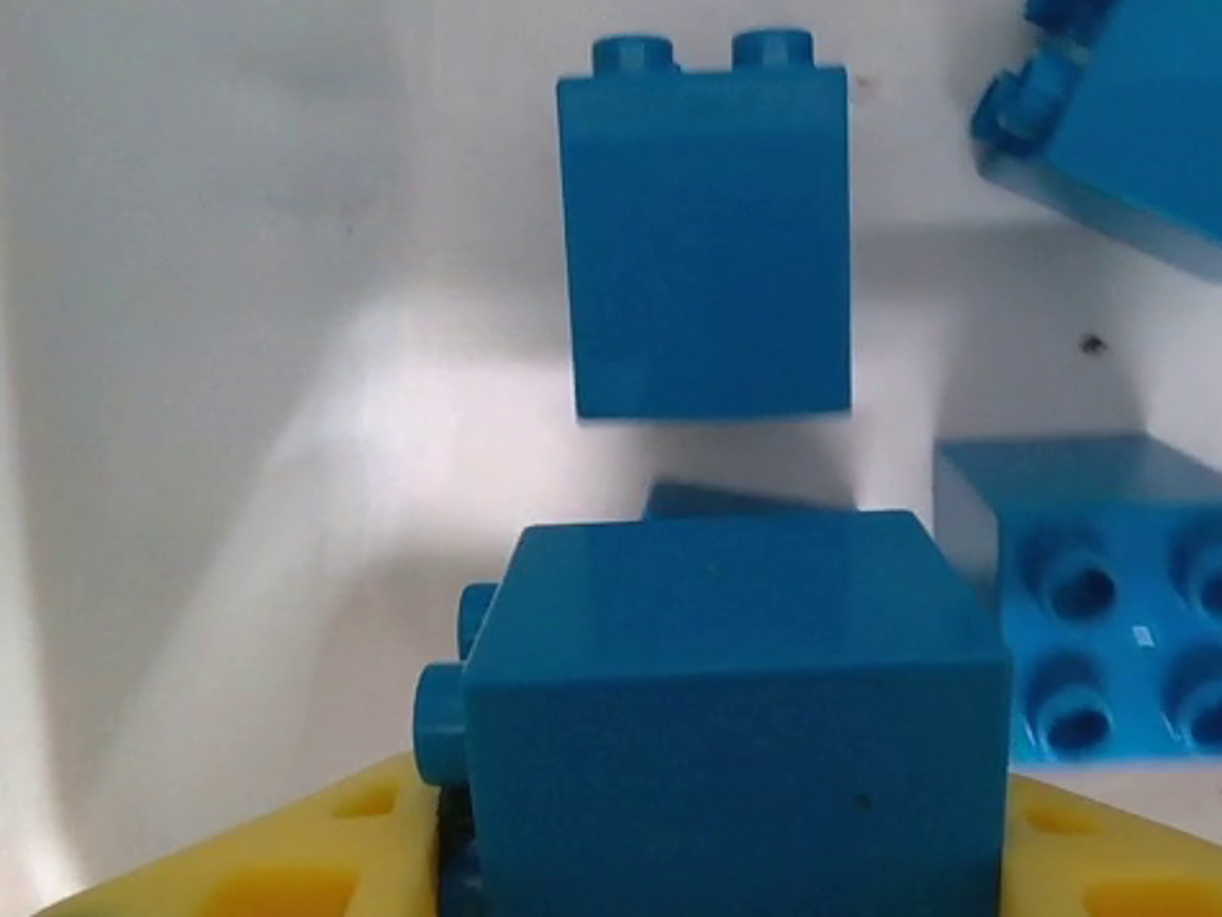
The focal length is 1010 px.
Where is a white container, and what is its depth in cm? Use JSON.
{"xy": [191, 342], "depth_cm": 11.1}
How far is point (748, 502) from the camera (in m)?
0.151
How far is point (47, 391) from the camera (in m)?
0.091
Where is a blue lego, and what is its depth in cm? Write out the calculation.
Pixel: (730, 753)
Edges: (425, 779), (1007, 752)
Span in the image = √((1007 - 425)² + (779 - 752)²) = 583 px
Physical span ≈ 4.3 cm
Depth = focal length × physical span / span in the image = 1010 × 4.3 / 583 = 7.4 cm
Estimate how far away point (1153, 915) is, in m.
0.068
